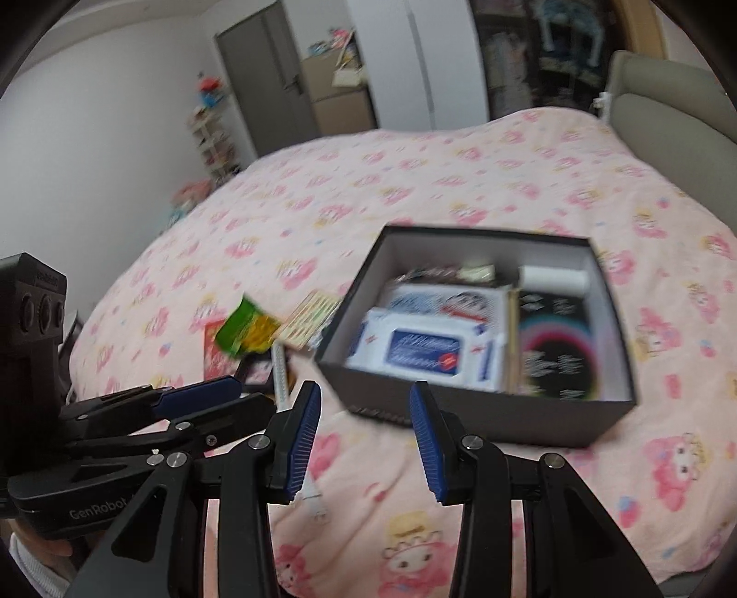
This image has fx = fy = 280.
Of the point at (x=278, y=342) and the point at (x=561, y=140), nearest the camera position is the point at (x=278, y=342).
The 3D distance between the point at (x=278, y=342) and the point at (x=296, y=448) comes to 31.5 centimetres.
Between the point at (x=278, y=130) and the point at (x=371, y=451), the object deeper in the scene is the point at (x=278, y=130).
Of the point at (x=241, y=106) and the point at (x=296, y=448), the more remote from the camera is the point at (x=241, y=106).
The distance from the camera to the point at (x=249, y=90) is 207.0 centimetres.
